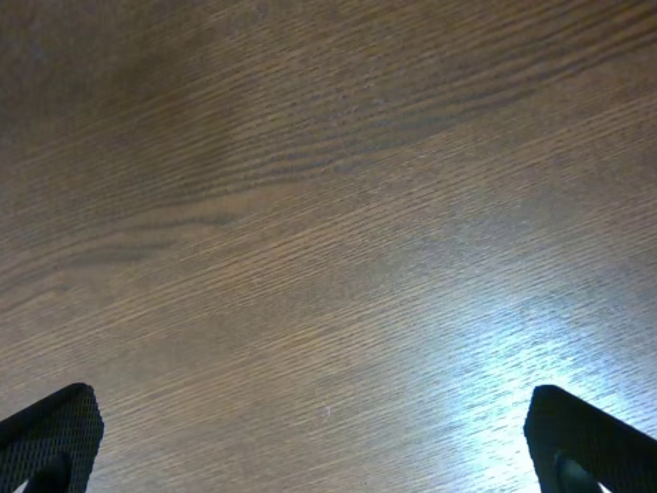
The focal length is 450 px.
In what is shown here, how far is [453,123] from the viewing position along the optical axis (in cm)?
23.1

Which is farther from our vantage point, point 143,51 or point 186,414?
point 186,414

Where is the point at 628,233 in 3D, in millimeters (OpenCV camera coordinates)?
(160, -7, 241)

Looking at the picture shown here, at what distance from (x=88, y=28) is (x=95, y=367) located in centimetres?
18.0

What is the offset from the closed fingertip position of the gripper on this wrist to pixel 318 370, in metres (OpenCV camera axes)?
(-0.002, 0.034, 0.149)

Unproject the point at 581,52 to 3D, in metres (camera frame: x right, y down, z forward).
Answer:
(0.128, -0.099, 0.229)

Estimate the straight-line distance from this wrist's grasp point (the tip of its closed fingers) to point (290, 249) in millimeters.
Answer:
146

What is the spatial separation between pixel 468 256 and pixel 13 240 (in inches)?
9.64

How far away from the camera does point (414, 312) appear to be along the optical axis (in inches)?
9.52

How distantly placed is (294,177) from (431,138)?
0.074m

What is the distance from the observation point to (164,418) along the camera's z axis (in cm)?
24.5

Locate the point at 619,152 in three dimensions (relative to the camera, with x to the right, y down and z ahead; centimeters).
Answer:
(15.1, -4.9, 23.6)

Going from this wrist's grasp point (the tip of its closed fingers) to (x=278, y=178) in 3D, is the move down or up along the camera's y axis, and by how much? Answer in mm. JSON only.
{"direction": "up", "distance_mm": 70}

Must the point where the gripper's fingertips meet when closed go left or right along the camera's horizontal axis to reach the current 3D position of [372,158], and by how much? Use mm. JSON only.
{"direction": "right", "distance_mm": 27}

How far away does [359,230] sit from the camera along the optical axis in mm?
236

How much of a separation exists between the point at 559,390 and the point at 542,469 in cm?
1.6

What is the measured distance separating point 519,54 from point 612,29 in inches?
1.90

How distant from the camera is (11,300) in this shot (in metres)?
0.235

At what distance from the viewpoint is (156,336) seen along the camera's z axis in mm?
239

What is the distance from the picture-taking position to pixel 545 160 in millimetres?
235

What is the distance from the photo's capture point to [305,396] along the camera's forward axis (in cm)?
24.6

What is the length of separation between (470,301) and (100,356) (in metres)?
0.204

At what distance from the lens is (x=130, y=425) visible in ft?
0.803
